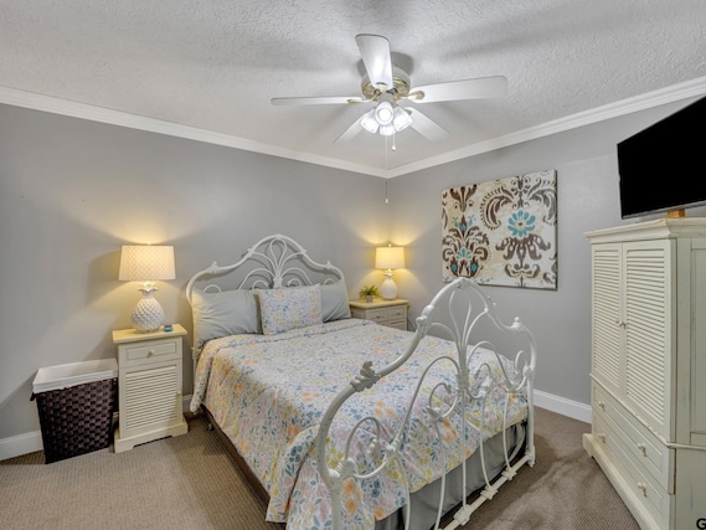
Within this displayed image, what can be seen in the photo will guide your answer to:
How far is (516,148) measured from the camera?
3.18 metres

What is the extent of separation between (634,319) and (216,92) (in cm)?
298

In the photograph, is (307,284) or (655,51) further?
(307,284)

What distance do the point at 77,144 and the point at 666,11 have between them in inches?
149

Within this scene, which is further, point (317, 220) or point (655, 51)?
point (317, 220)

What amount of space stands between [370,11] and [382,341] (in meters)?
2.10

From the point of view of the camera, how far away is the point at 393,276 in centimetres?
451

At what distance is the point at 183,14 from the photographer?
1671mm

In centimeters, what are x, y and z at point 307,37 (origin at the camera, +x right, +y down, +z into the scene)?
(-24, -121, 182)

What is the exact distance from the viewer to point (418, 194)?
13.7ft

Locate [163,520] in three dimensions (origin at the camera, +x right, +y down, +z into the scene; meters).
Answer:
(-0.99, 1.33, 1.80)

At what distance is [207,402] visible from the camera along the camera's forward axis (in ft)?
8.37

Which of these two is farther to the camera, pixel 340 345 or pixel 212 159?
pixel 212 159

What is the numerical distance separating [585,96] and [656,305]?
169 centimetres

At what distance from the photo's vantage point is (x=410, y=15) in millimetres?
1648

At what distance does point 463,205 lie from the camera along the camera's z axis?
11.8 ft

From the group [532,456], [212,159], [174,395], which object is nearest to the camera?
[532,456]

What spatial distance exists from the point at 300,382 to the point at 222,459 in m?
1.07

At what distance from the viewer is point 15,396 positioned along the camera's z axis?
2477mm

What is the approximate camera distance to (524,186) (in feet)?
10.1

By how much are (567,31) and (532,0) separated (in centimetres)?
36

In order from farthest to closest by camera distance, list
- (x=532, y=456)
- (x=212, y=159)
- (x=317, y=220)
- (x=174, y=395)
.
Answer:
(x=317, y=220) > (x=212, y=159) > (x=174, y=395) > (x=532, y=456)

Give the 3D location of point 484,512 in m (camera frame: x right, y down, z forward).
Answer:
(0.71, 1.33, 1.81)
